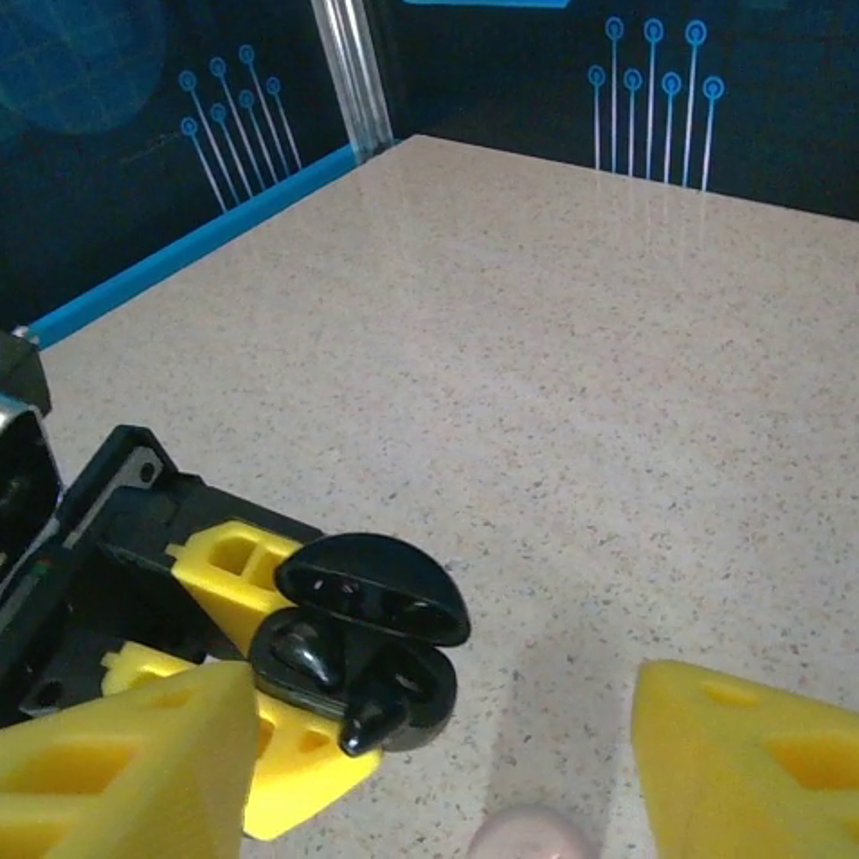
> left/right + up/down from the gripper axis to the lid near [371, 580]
2 cm to the left, 3 cm down
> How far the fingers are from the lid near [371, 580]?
About 7 cm
